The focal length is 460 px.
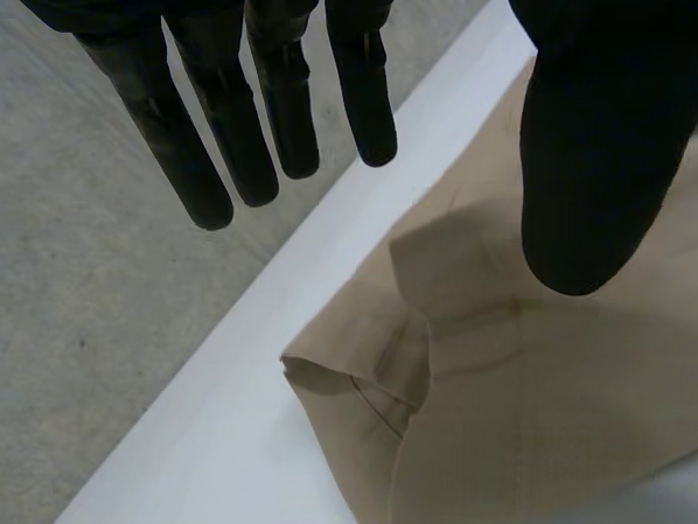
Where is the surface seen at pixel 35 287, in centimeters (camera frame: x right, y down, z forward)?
(-32.2, 2.7, 47.3)

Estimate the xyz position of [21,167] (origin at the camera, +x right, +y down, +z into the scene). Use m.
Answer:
(-0.335, -0.097, 0.471)

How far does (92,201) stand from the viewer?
0.502 metres

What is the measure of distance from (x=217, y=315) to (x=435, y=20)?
23.16 inches

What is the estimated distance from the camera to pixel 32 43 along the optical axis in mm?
480

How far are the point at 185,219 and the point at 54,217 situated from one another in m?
0.132

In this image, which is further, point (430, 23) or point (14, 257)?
point (430, 23)

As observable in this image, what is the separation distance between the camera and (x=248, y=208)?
1.926ft

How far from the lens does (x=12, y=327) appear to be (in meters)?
0.462

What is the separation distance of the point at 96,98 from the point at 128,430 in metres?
0.369

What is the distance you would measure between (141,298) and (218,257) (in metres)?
0.099

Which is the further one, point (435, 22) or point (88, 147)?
point (435, 22)

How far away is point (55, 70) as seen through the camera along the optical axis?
0.489m

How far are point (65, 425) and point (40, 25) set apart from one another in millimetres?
422

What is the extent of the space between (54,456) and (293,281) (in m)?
0.309

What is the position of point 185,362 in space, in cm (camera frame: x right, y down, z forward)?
(-19.2, 11.8, 53.9)

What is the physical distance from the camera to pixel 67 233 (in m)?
0.489

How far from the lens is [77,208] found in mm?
495

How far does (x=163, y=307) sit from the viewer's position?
53.4 cm

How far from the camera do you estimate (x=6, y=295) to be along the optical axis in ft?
1.513

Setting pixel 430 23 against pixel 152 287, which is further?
pixel 430 23
